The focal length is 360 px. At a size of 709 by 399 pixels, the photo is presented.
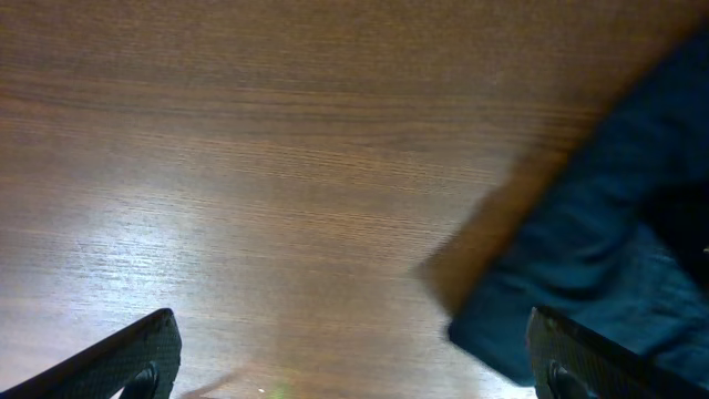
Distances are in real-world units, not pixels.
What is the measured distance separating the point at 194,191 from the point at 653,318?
384mm

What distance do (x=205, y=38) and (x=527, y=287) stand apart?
0.979 ft

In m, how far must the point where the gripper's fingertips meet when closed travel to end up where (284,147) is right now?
0.189

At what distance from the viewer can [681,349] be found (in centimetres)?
30.3

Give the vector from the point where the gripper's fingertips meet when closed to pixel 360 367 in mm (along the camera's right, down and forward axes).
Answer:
(6, 125, 246)

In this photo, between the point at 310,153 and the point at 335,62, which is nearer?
the point at 335,62

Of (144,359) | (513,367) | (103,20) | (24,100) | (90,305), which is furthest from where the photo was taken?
(90,305)

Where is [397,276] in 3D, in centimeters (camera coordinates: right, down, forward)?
(3.5, 6.4, 30.0)

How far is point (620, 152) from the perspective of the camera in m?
0.244

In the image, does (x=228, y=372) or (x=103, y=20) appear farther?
(x=228, y=372)

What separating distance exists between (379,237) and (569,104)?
0.164 m

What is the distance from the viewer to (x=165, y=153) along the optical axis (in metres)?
0.268

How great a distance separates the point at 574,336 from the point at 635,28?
23.9 centimetres

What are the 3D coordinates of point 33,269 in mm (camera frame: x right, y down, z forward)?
(-284, 62, 315)

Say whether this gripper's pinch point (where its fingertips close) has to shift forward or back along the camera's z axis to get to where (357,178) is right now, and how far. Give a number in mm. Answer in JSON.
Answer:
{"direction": "forward", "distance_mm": 174}

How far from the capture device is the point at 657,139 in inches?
9.36

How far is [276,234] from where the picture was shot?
0.951 ft

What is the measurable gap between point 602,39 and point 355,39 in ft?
0.516

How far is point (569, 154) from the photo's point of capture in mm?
255

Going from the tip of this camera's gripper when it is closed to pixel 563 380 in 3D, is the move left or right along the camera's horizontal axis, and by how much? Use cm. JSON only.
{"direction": "right", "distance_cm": 4.9}

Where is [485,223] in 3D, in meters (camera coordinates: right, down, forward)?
(0.101, 0.018, 0.278)

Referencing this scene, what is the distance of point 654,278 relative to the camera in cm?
27.7

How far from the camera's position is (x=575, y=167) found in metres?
0.254

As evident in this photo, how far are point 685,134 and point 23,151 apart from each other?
1.548ft

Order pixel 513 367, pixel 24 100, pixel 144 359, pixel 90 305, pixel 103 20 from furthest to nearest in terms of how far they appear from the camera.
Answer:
1. pixel 90 305
2. pixel 513 367
3. pixel 24 100
4. pixel 103 20
5. pixel 144 359

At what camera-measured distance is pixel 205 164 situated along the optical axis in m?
0.270

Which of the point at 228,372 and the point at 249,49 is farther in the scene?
the point at 228,372
